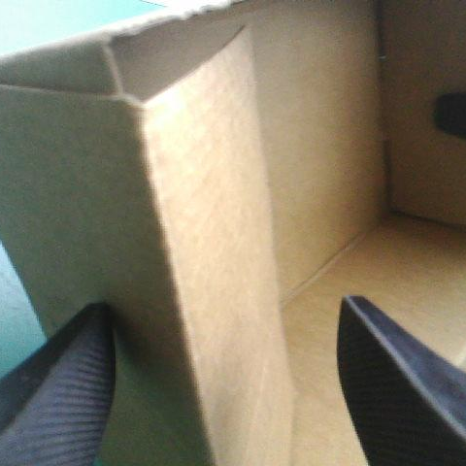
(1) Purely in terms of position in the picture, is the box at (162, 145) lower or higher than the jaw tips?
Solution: Higher
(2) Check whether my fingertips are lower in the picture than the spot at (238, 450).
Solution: No
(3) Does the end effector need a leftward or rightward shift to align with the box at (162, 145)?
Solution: Left
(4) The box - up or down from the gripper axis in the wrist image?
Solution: Up
